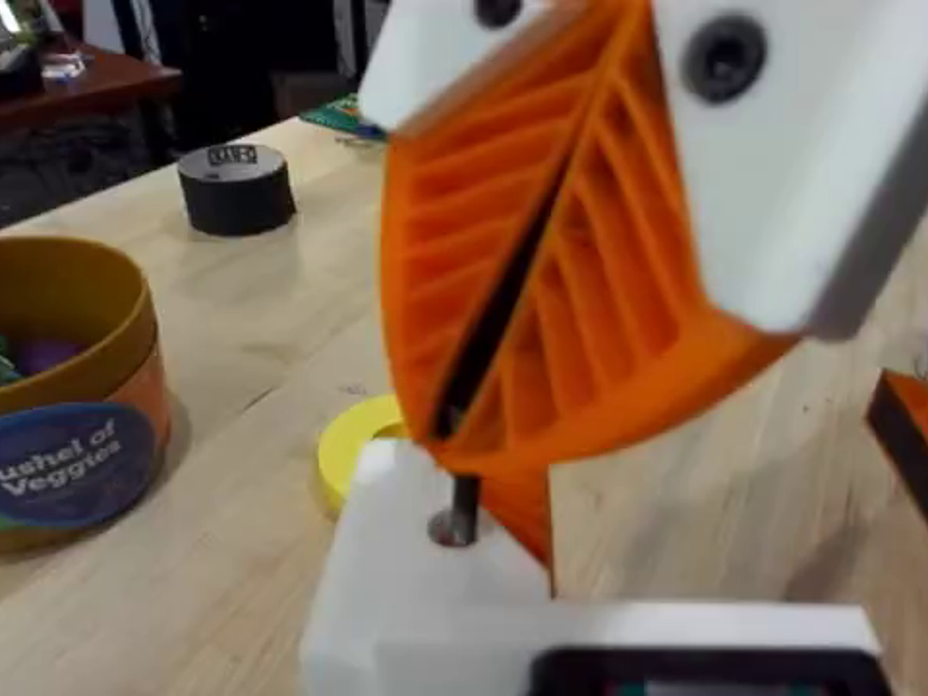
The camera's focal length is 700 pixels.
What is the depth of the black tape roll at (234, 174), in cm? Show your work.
True span ≈ 8.1 cm
Edge pixels: (186, 200), (288, 178)
Span in the image = √((288 − 186)² + (200 − 178)²) = 104 px
Distance = focal length × true span ÷ span in the image = 700 × 8.1 ÷ 104 = 54.5 cm
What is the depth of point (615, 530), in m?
0.360
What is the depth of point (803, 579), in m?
0.345
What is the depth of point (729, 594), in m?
0.334
